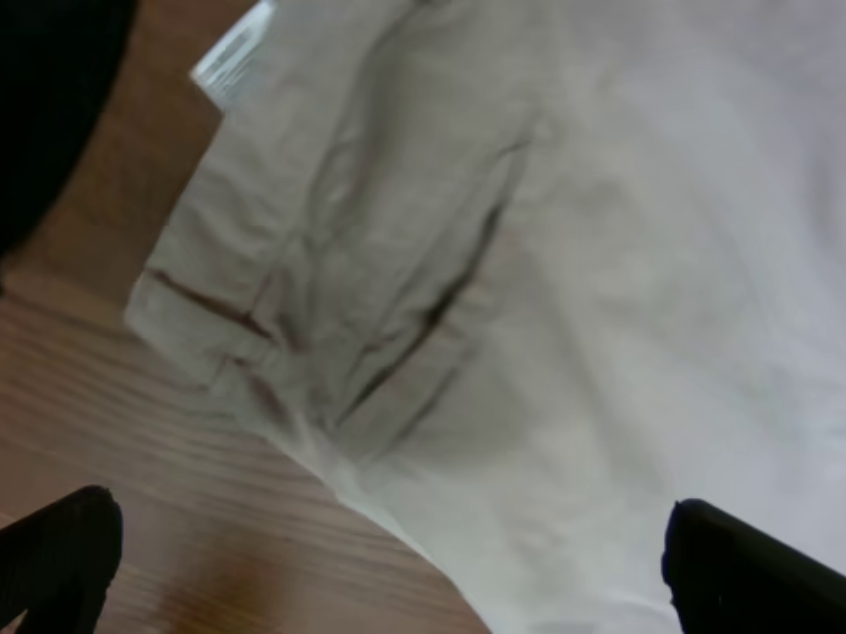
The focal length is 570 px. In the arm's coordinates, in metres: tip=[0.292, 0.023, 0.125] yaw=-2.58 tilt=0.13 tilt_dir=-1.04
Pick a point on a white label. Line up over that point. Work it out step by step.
White label: pixel (235, 51)
Spot straight below the gripper: (393, 325)
Offset right in the image ≈ -0.054 m
Offset up in the image ≈ 0.086 m
Image right, in the arm's axes = (cos(yaw), sin(yaw)) = (cos(-2.58), sin(-2.58)) = (-0.846, -0.533)
Image up, in the arm's axes = (-sin(yaw), cos(yaw)) = (0.533, -0.846)
Move = offset right × image right + offset up × image up = -0.054 × (-0.846, -0.533) + 0.086 × (0.533, -0.846) = (0.092, -0.044) m
New position = tip + move = (0.292, 0.023) + (0.092, -0.044) = (0.384, -0.021) m
Distance to move = √(0.092² + (-0.044)²) = 0.102 m
Lined up to begin with (within 0.02 m)? 0.102 ≥ 0.02, so no
